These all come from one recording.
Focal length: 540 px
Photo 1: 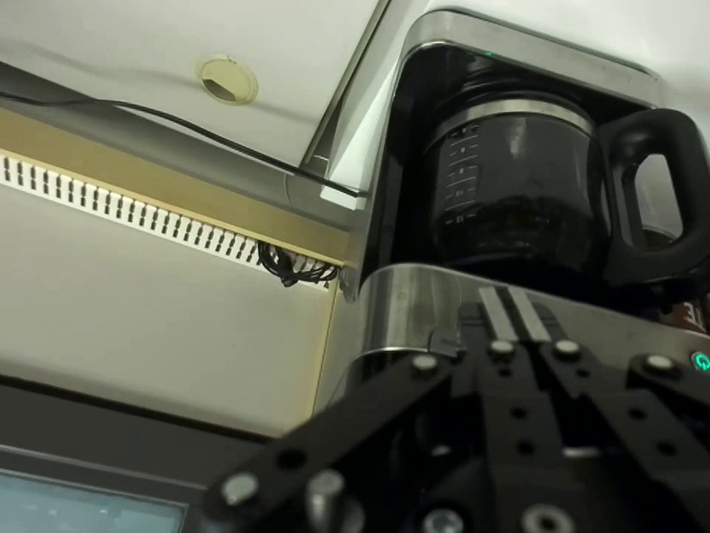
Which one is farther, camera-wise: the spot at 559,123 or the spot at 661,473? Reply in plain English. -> The spot at 559,123 is farther.
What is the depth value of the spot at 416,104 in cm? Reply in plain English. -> Estimated at 39.1 cm.
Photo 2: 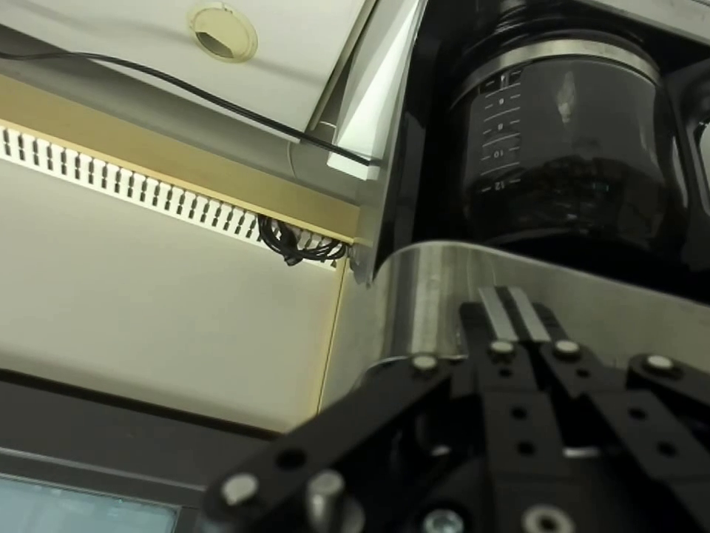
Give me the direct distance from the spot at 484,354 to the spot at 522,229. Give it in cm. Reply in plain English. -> That's roughly 13.9 cm.
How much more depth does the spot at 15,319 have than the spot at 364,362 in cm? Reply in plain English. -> Around 33.6 cm, I think.
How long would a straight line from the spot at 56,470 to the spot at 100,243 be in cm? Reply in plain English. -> 22.2 cm
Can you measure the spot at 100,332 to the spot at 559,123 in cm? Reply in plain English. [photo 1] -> Just about 49.7 cm.
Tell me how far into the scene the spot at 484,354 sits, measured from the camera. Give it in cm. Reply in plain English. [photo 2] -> Depth: 12.7 cm.
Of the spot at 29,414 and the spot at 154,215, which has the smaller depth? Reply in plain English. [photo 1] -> It's the spot at 29,414.
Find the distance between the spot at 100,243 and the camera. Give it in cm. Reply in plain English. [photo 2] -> Depth: 58.0 cm.
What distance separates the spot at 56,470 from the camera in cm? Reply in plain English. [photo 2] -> 46.5 cm.
